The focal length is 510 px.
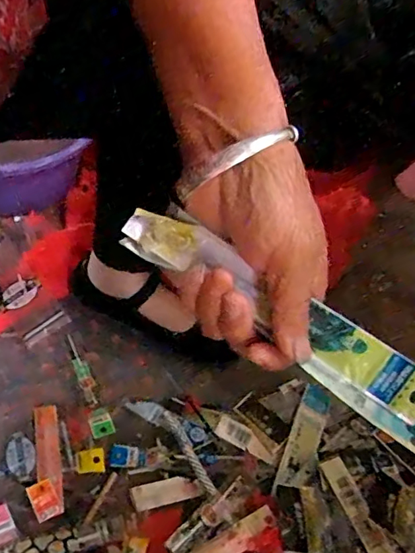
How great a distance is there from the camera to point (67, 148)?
2.473 ft

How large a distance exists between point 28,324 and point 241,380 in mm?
277

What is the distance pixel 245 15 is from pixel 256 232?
4.21 inches

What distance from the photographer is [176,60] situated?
26.4 centimetres

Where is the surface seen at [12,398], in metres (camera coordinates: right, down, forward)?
(-0.228, 0.143, 0.566)

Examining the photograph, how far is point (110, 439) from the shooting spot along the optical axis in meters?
0.545

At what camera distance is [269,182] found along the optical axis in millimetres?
234

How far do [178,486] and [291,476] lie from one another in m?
0.116

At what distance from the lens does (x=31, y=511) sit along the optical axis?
18.35 inches

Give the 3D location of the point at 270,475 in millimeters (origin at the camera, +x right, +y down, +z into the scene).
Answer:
(66, 208, 520)

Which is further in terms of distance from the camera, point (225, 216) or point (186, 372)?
point (186, 372)

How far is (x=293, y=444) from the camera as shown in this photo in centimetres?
54.1

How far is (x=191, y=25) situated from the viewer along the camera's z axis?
0.261 meters

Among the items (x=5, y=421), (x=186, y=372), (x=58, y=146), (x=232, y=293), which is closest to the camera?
(x=232, y=293)

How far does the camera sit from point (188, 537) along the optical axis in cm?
46.3

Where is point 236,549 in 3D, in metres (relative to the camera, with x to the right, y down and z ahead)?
(0.027, 0.253, 0.449)

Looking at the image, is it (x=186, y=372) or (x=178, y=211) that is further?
(x=186, y=372)

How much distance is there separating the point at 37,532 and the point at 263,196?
0.402 meters

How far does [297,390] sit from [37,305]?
34.1 centimetres

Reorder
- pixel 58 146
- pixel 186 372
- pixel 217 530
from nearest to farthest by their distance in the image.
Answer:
pixel 217 530
pixel 186 372
pixel 58 146

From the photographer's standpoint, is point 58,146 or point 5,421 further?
point 58,146

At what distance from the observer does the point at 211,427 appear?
57.0cm

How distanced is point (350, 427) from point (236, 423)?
131 millimetres
